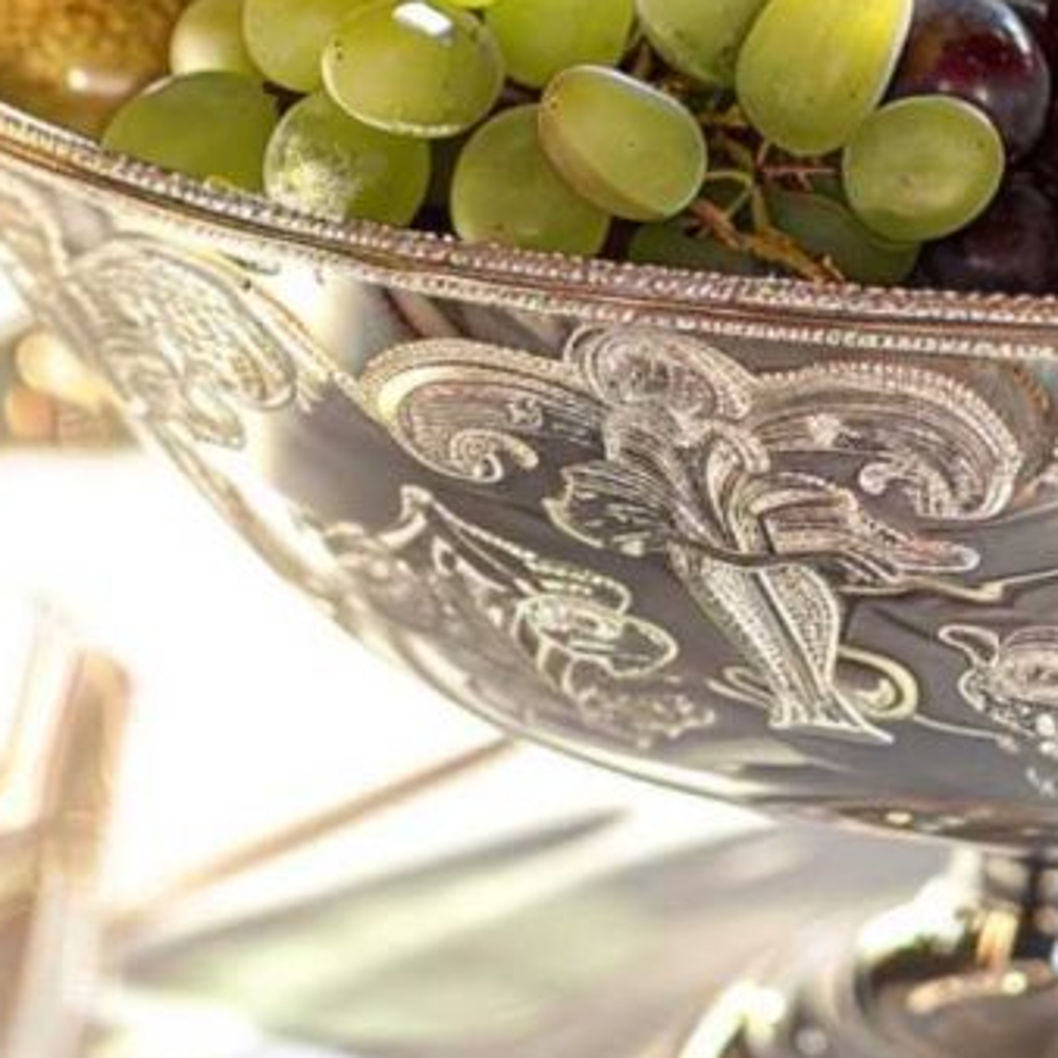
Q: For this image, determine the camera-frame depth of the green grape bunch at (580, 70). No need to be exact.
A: Roughly 79 cm from the viewpoint.
